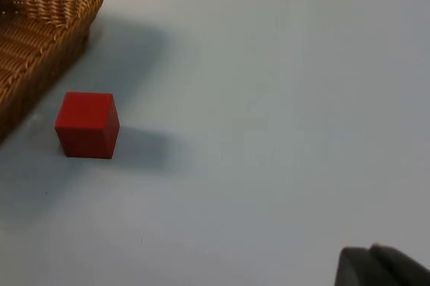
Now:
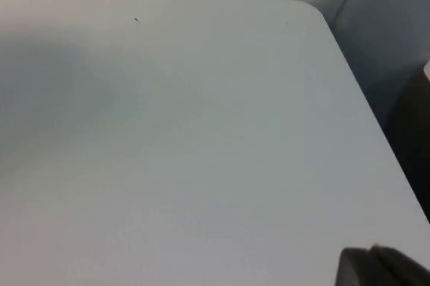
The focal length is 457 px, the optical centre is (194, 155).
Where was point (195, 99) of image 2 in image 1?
[404, 76]
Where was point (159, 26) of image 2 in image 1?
[360, 3]
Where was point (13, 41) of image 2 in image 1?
[222, 29]
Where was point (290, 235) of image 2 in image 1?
out of view
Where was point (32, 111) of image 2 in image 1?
[242, 93]
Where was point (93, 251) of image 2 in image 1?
[306, 224]
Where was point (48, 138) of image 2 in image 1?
[257, 118]
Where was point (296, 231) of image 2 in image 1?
out of view
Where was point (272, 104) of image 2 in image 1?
out of view
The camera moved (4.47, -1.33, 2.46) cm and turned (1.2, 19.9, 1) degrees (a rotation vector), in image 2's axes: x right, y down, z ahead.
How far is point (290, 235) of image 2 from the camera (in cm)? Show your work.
Same point in image 1: out of view, so can't triangulate
Estimated depth ≈ 47.0 cm
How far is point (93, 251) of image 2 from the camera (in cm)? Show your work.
Same point in image 1: (306, 224)
Lens distortion: small
Without the rotation = (306, 224) rotated by (-1.2, -19.9, -1) degrees = (146, 232)
Parallax in x = 146 − 93 = 53 px
Pixels from centre = 146 − 194 = -48 px
Depth = (focal length × move right − pixels from centre × move ahead) ÷ parallax = (457 × 4.47 − (-48) × 2.46) ÷ 53 = (2042.79 − (-118.08)) ÷ 53 = 2160.87 ÷ 53 = 40.8 cm
